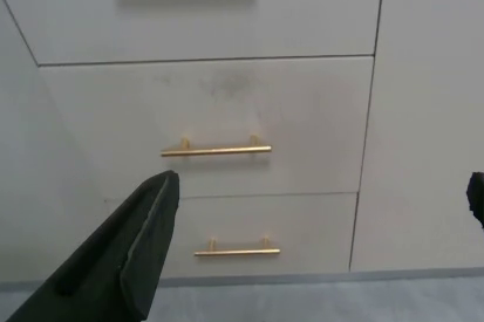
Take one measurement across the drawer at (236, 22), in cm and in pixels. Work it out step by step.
Real span ~ 39.8 cm
Opposite edges: (18, 22), (376, 22)
Apparent span = 376 - 18 = 358 px
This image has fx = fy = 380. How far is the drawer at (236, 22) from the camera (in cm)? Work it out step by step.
Distance from the camera = focal length * real span / apparent span = 380 * 39.8 / 358 = 42.2 cm
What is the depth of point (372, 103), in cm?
50.6
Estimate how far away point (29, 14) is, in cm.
41.4
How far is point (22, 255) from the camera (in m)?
0.72
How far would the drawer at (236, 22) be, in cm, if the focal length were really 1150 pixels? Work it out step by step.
Distance from the camera = focal length * real span / apparent span = 1150 * 39.8 / 358 = 127.8 cm
